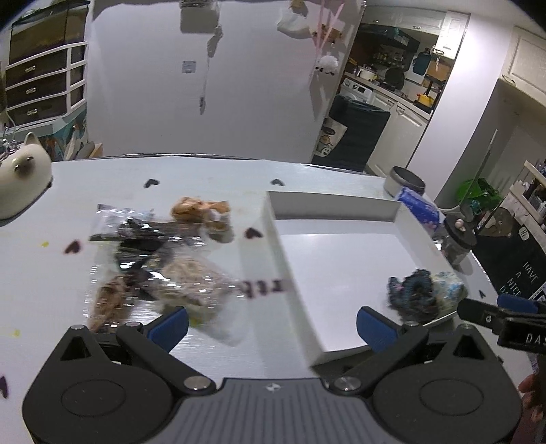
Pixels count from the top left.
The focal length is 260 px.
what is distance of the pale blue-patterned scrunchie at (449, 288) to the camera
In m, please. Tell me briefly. 0.335 metres from the camera.
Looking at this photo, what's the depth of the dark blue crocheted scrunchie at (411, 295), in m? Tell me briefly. Depth: 0.335 metres.
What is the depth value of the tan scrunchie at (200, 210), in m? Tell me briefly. About 0.382 metres from the camera.
